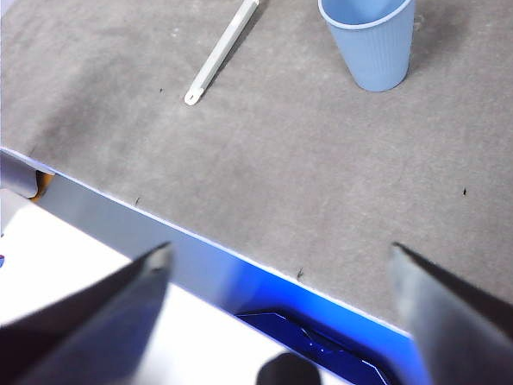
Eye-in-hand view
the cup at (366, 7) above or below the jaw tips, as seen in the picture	above
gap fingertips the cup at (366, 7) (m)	0.324
